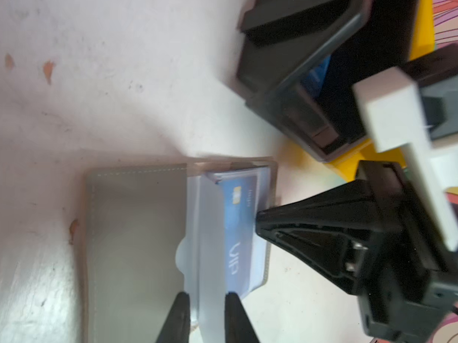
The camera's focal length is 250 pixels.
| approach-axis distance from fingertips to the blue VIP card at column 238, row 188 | 83 mm |
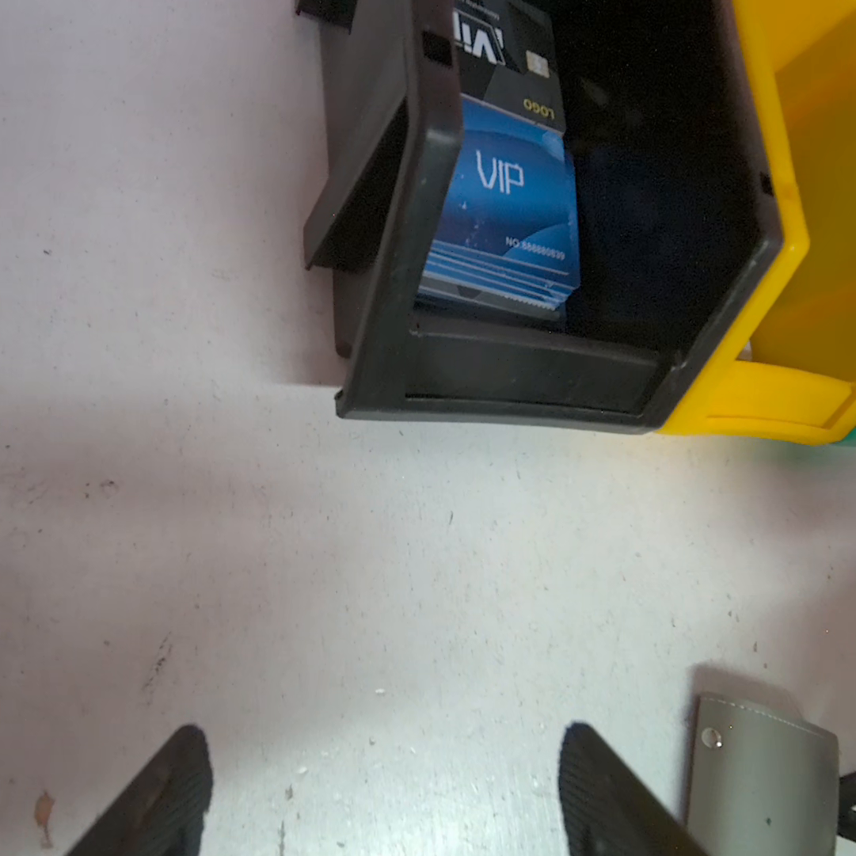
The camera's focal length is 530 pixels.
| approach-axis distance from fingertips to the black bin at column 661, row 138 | 151 mm |
